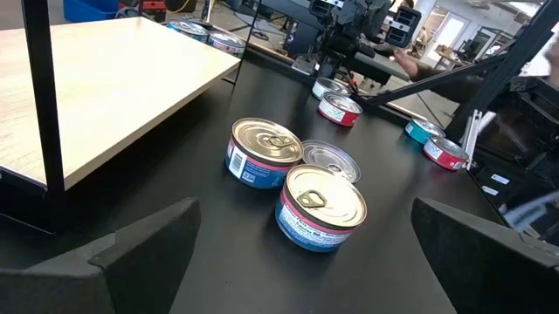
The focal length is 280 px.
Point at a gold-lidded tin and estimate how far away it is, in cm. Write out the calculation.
Location: (320, 208)
Opposite edges: (282, 191), (355, 228)
Size in pixels = √((355 - 282)² + (228 - 191)²) = 82 px
Physical size ≈ 7.7 cm
Depth = focal length · physical size / size in pixels = 280 · 7.7 / 82 = 26.3 cm
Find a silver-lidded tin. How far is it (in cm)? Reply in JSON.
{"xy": [325, 85], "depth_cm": 64.2}
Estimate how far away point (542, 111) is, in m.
0.708
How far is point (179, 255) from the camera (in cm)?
8.9
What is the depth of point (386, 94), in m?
0.707
